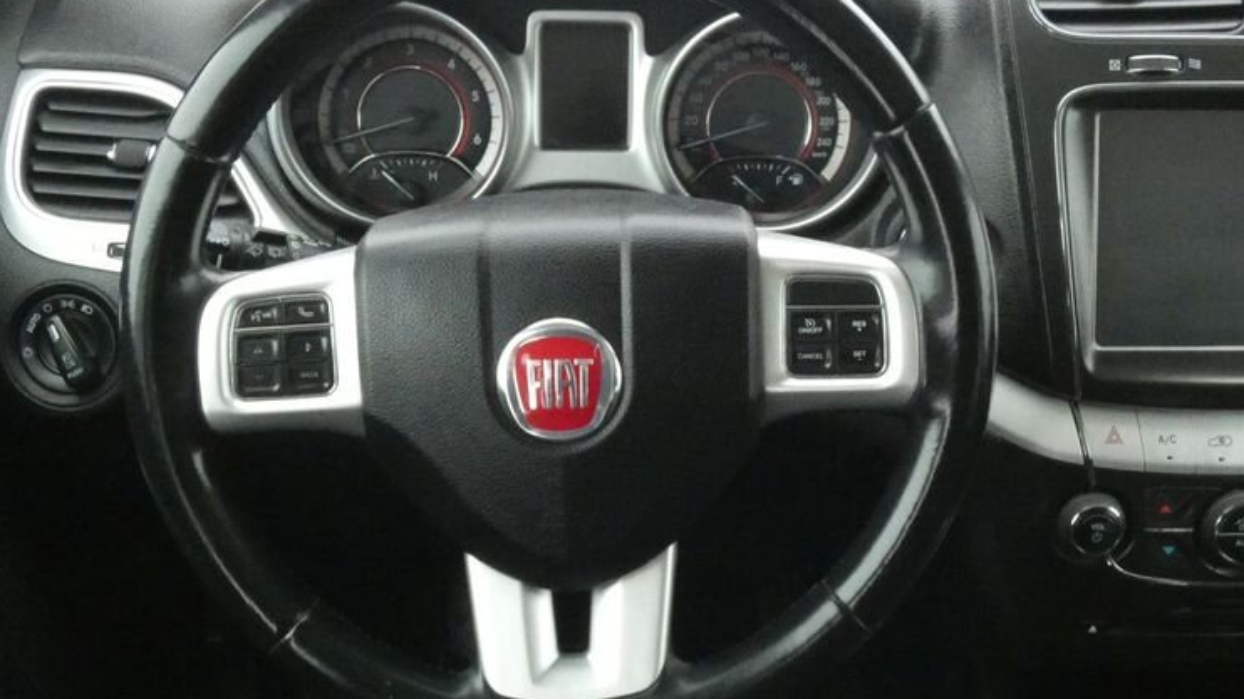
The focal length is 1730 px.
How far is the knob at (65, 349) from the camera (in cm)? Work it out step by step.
Opposite edges: (65, 287), (65, 398)
Actual size ~ 6.1 cm
Apparent size = 398 - 287 = 111 px
Distance = focal length * actual size / apparent size = 1730 * 6.1 / 111 = 95.1 cm
